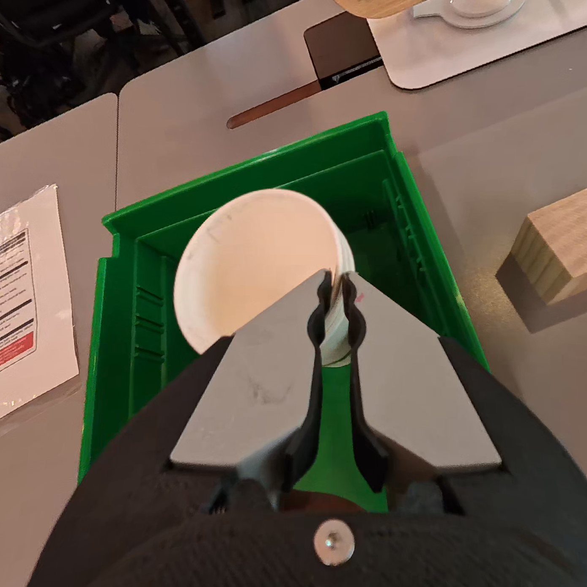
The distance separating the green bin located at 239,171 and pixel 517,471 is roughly 22.9 cm.
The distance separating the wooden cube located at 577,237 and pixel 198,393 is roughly 23.0 cm.
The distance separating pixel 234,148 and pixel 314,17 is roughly 20.8 cm.
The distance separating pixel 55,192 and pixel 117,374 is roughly 37.2 cm.
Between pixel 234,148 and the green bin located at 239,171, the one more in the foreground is the green bin located at 239,171.
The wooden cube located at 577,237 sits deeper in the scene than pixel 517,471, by 13.1 cm.
